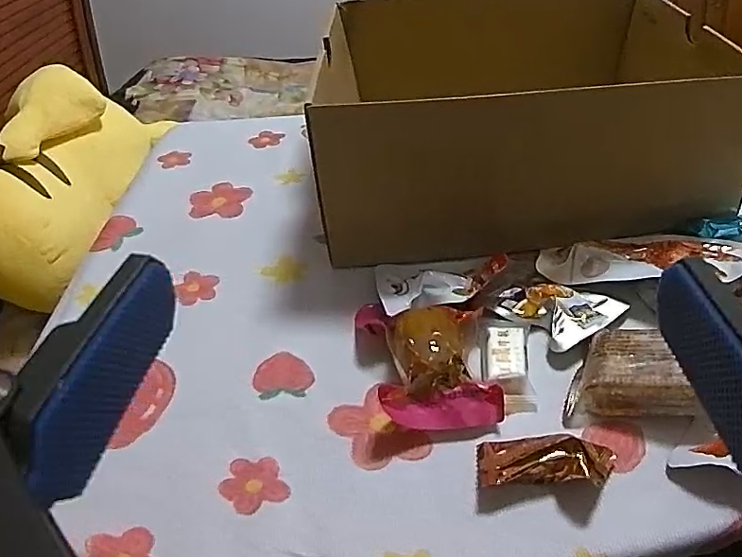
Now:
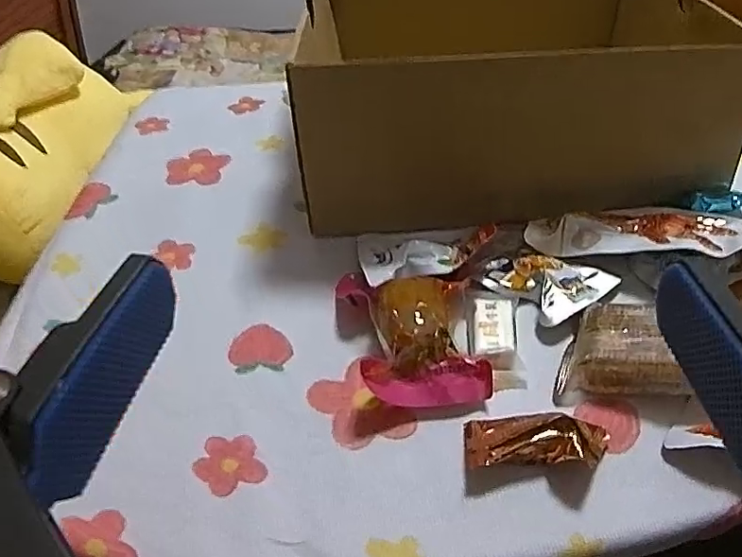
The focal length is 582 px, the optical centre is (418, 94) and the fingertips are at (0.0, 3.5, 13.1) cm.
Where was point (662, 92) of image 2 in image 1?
[667, 125]
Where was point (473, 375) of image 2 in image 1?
[485, 400]
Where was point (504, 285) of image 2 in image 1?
[516, 313]
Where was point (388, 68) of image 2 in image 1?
[404, 106]
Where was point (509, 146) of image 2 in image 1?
[520, 179]
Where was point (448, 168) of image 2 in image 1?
[461, 202]
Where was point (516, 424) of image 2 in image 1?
[525, 445]
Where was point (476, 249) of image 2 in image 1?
[489, 278]
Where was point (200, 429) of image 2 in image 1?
[226, 452]
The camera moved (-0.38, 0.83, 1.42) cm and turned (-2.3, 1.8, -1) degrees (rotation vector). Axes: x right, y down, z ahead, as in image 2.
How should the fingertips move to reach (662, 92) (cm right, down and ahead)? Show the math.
Same point in image 1: (667, 125)
Lens distortion: too large to triangulate
Depth by eye ≈ 33.2 cm
Right of the camera ≈ 14.8 cm
Down from the camera ≈ -0.1 cm
Offset = (right, down, depth) - fingertips = (14.8, -0.1, 33.2) - (0.0, 3.5, 13.1) = (14.8, -3.6, 20.1) cm
Would the fingertips close on that exact spot? no
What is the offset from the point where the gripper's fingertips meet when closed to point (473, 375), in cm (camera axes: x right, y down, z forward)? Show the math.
Same point in image 1: (485, 400)
Lens distortion: too large to triangulate
Depth by eye ≈ 25.1 cm
Right of the camera ≈ 2.6 cm
Down from the camera ≈ 13.3 cm
Offset = (right, down, depth) - fingertips = (2.6, 13.3, 25.1) - (0.0, 3.5, 13.1) = (2.6, 9.8, 12.0) cm
Would the fingertips close on that exact spot? no
